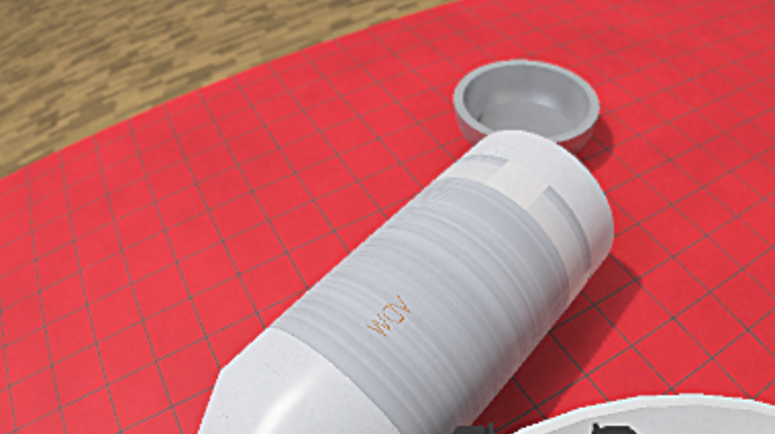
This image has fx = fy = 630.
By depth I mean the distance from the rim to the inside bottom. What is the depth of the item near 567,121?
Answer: 17 mm
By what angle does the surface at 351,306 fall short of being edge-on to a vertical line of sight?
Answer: 83 degrees
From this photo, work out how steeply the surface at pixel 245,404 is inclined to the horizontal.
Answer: 29 degrees
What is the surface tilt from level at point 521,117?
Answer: 0 degrees
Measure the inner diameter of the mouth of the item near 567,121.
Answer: 54 mm
